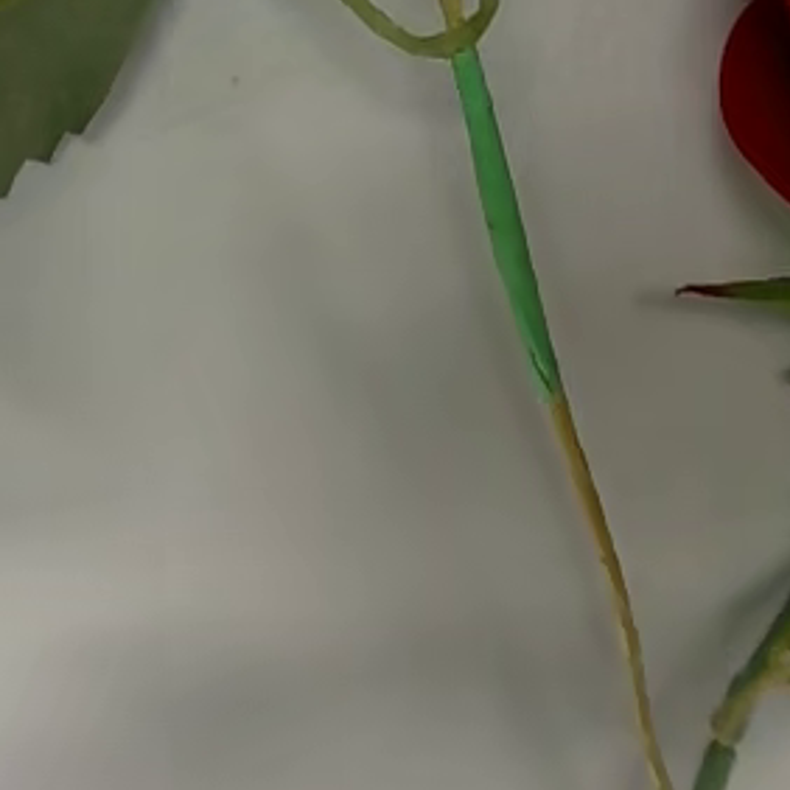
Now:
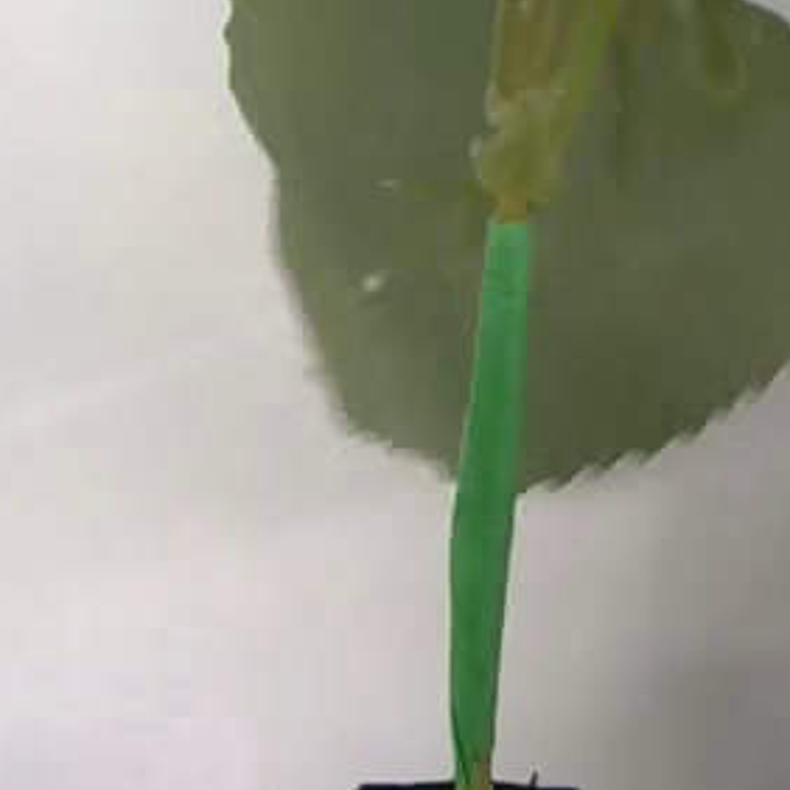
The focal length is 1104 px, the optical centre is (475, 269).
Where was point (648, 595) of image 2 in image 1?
[389, 193]
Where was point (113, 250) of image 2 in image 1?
out of view
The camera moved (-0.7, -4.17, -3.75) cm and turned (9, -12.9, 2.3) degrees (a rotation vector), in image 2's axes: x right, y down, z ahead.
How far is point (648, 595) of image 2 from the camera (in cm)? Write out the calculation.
In image 1: (389, 193)
Lens distortion: small
Corrected for the turn = (389, 193) rotated by (-9, 12.9, -2.3) degrees = (640, 366)
Parallax in y = 366 - 595 = -229 px
Pixels from centre = 366 - 269 = 97 px
Depth = (focal length × move down - pixels from centre × move ahead) / parallax = (1104 × (-4.17) - 97 × (-3.75)) / (-229) = (-4603.68 - (-363.75)) / (-229) = -4239.93 / (-229) = 18.5 cm
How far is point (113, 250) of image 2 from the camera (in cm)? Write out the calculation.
In image 1: out of view, so can't triangulate
Depth by eye ≈ 17.2 cm
